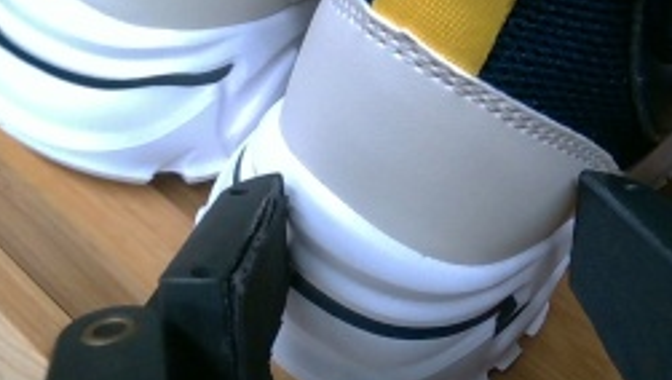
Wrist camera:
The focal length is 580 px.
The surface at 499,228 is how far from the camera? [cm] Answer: 9.5cm
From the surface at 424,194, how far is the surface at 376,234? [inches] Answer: 0.4in
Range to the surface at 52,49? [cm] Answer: 13.2cm
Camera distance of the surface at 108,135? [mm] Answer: 139mm
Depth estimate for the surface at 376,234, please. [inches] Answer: 3.7in
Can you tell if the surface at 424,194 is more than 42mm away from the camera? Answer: Yes
